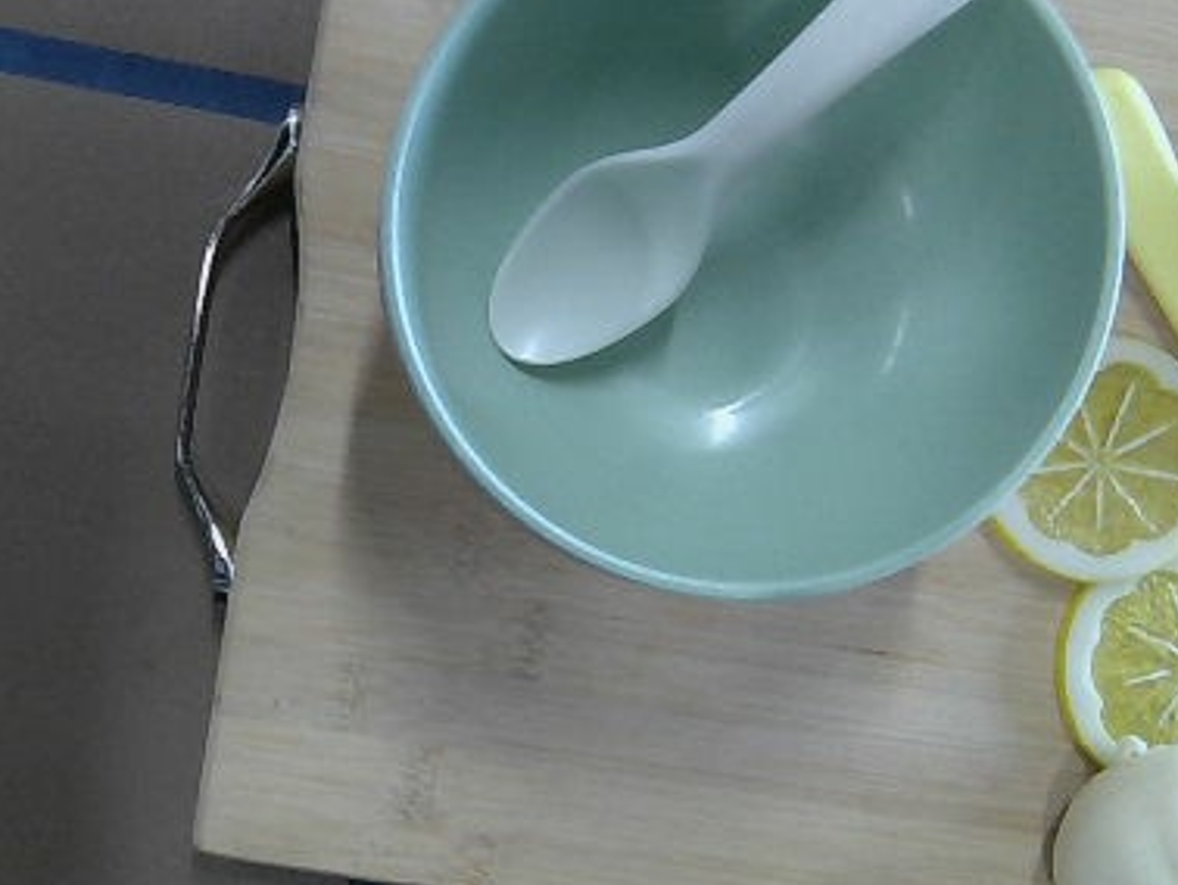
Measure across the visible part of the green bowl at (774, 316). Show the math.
Real size ≈ 13.5 cm
Opposite edges: (460, 10), (1039, 453)
Size in pixels = √((1039 - 460)² + (453 - 10)²) = 729 px
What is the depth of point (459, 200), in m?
0.290
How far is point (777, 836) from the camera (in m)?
0.347
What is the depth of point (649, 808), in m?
0.345
